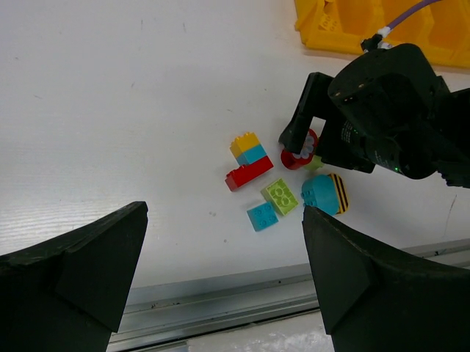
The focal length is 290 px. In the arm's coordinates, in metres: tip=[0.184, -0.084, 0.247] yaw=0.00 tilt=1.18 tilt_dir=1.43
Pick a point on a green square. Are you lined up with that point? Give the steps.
Green square: at (277, 193)
Where the gripper would land if lowered vertically: (168, 239)
Gap right in the picture ~ 0.149 m
Gap up in the picture ~ 0.067 m
Picture right, in the arm's axes = (cos(yaw), sin(yaw)) = (cos(0.00), sin(0.00)) = (1.000, 0.000)
Picture up, in the arm's axes = (-sin(yaw), cos(yaw)) = (0.000, 1.000)
Move = gap right * picture right + gap up * picture up = 0.149 * (1.000, 0.000) + 0.067 * (0.000, 1.000) = (0.149, 0.067) m
Target = tip + move = (0.184, -0.084) + (0.149, 0.067) = (0.333, -0.017) m
Length of the move = sqrt(0.149**2 + 0.067**2) = 0.163 m
Lined up (within 0.02 m)? 0.163 >= 0.02, so no
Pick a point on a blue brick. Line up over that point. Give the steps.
Blue brick: at (261, 215)
Where the gripper would land if lowered vertically: (168, 239)
Gap right in the picture ~ 0.123 m
Gap up in the picture ~ 0.034 m
Picture right, in the arm's axes = (cos(yaw), sin(yaw)) = (cos(0.00), sin(0.00)) = (1.000, 0.000)
Picture up, in the arm's axes = (-sin(yaw), cos(yaw)) = (0.000, 1.000)
Move = gap right * picture right + gap up * picture up = 0.123 * (1.000, 0.000) + 0.034 * (0.000, 1.000) = (0.123, 0.034) m
Target = tip + move = (0.184, -0.084) + (0.123, 0.034) = (0.307, -0.050) m
Length of the move = sqrt(0.123**2 + 0.034**2) = 0.128 m
Already lined up (within 0.02 m)? 0.128 >= 0.02, so no
